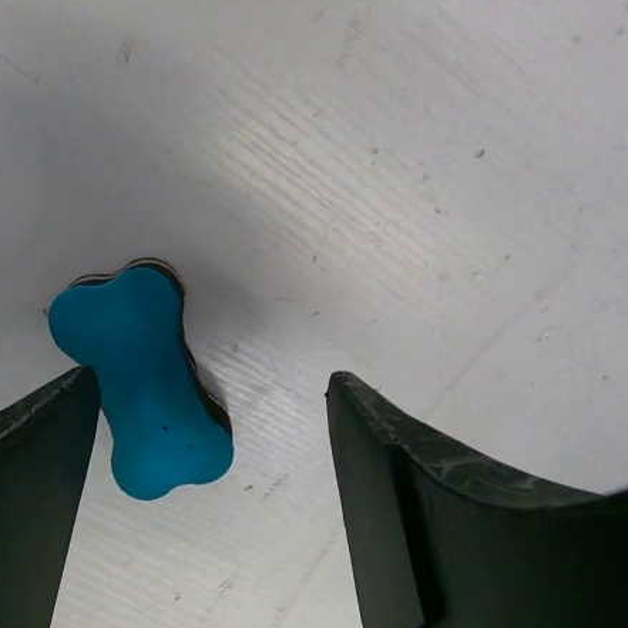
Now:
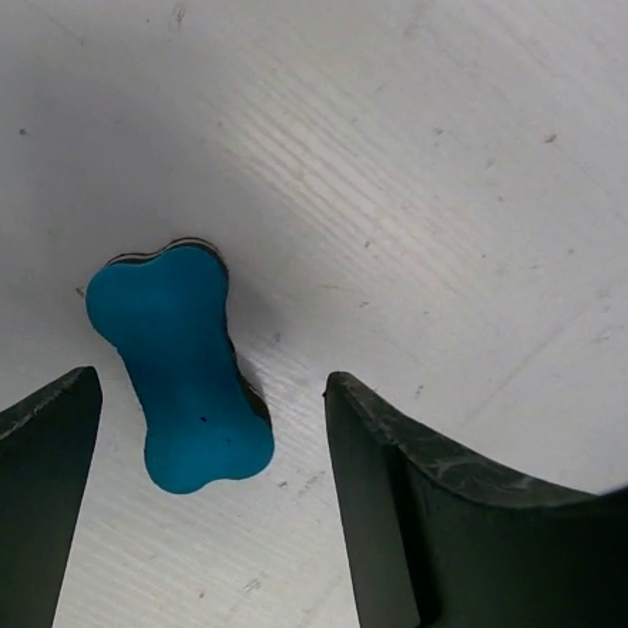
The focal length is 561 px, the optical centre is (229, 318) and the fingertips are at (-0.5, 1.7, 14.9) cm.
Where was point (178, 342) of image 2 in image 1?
[134, 357]
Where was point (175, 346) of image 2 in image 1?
[131, 361]
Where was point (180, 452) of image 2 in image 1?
[144, 460]
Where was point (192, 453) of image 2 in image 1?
[157, 460]
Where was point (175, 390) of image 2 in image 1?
[137, 402]
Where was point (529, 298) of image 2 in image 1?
[471, 302]
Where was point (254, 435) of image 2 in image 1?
[214, 441]
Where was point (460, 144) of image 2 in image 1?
[396, 162]
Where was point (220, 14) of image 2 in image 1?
[164, 51]
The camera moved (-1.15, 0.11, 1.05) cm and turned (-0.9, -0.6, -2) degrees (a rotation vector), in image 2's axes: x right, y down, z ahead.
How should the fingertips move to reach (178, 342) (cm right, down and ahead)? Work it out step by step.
Match in image 1: (134, 357)
Lens distortion: small
Without the rotation = (134, 357) rotated by (0.9, 0.6, 2) degrees = (139, 345)
Shift in x = 139 − 178 = -39 px
Pixels from centre = 139 − 229 = -90 px
Depth = (focal length × move right − pixels from centre × move ahead) ÷ shift = (561 × (-1.15) − (-90) × 1.05) ÷ (-39) = (-645.15 − (-94.5)) ÷ (-39) = -550.65 ÷ (-39) = 14.1 cm
Right of the camera = (x − centre x) × depth ÷ focal length = (178 − 229) × 14.1 ÷ 561 = -1.3 cm
Down from the camera = (y − centre y) × depth ÷ focal length = (342 − 318) × 14.1 ÷ 561 = 0.6 cm
Offset = (right, down, depth) − fingertips = (-1.3, 0.6, 14.1) − (-0.5, 1.7, 14.9) = (-0.8, -1.1, -0.8) cm
Would the fingertips close on that exact spot? maybe
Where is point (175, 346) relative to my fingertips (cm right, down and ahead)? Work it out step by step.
Match in image 1: (131, 361)
Lens distortion: small
Without the rotation = (131, 361) rotated by (0.9, 0.6, 2) degrees = (136, 349)
Shift in x = 136 − 175 = -39 px
Pixels from centre = 136 − 229 = -93 px
Depth = (focal length × move right − pixels from centre × move ahead) ÷ shift = (561 × (-1.15) − (-93) × 1.05) ÷ (-39) = (-645.15 − (-97.65)) ÷ (-39) = -547.5 ÷ (-39) = 14.0 cm
Right of the camera = (x − centre x) × depth ÷ focal length = (175 − 229) × 14.0 ÷ 561 = -1.3 cm
Down from the camera = (y − centre y) × depth ÷ focal length = (346 − 318) × 14.0 ÷ 561 = 0.7 cm
Offset = (right, down, depth) − fingertips = (-1.3, 0.7, 14.0) − (-0.5, 1.7, 14.9) = (-0.8, -1.0, -0.9) cm
Would the fingertips close on that exact spot? maybe
